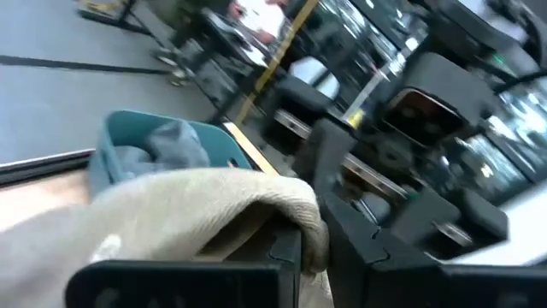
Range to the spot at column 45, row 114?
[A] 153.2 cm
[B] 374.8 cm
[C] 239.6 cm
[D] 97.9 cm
A
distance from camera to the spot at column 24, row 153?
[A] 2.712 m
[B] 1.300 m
B
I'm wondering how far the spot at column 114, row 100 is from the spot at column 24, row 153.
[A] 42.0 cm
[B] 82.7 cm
B
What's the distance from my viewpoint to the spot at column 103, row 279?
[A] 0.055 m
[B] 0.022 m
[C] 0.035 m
C
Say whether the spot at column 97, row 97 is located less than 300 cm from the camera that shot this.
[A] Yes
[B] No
A
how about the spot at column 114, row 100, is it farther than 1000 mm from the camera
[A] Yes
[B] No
A
